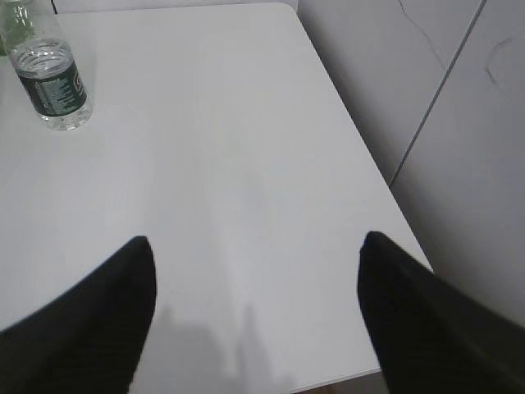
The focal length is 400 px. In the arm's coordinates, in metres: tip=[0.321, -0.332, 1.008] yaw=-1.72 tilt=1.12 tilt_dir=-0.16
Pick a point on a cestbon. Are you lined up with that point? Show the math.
Cestbon: pixel (52, 78)
Where the gripper would land if lowered vertically: below the image
Error right in the image ≈ -0.201 m
Error up in the image ≈ 0.287 m
Image right, in the arm's axes = (cos(yaw), sin(yaw)) = (cos(-1.72), sin(-1.72)) = (-0.149, -0.989)
Image up, in the arm's axes = (-sin(yaw), cos(yaw)) = (0.989, -0.149)
Move = error right * image right + error up * image up = -0.201 * (-0.149, -0.989) + 0.287 * (0.989, -0.149) = (0.314, 0.156) m
Target = tip + move = (0.321, -0.332) + (0.314, 0.156) = (0.635, -0.176) m
Length of the move = sqrt(0.314^2 + 0.156^2) = 0.351 m
Lined up (within 0.02 m)? 0.351 >= 0.02, so no
